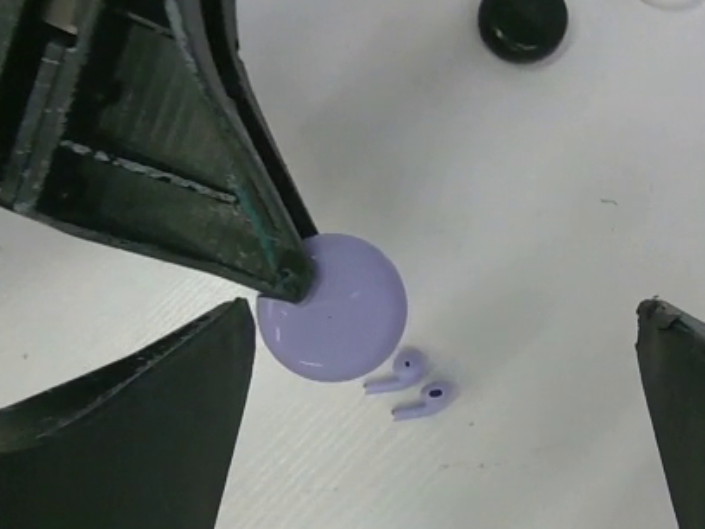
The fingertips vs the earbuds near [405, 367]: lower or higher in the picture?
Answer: higher
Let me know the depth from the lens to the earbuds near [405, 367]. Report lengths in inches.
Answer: 13.2 inches
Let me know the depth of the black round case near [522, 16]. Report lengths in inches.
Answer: 14.1 inches
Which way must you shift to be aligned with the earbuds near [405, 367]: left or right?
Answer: left
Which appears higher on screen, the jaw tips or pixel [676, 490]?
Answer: the jaw tips
